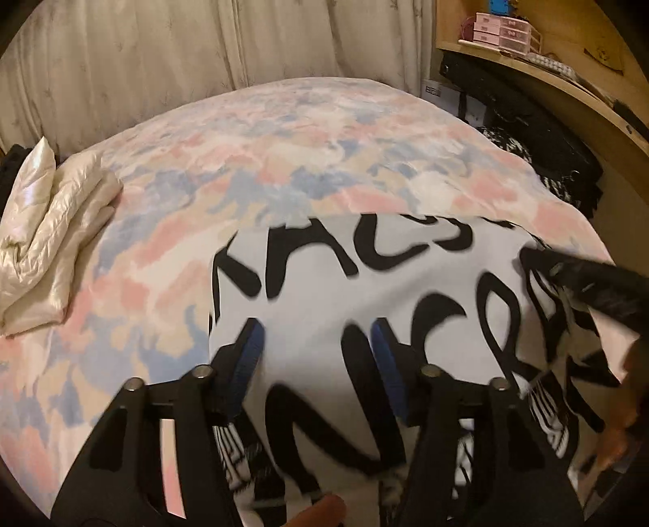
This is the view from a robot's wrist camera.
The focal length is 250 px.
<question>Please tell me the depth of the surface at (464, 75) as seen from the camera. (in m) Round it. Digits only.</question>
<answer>0.78</answer>
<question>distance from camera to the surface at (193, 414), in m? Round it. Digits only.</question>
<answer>0.06</answer>
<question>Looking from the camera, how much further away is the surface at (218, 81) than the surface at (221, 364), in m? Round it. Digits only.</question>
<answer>0.86</answer>
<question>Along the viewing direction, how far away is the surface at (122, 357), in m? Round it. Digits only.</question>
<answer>0.20</answer>
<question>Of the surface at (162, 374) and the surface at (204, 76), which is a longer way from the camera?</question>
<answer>surface at (204, 76)</answer>
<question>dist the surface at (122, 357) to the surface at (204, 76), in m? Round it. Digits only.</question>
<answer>1.28</answer>
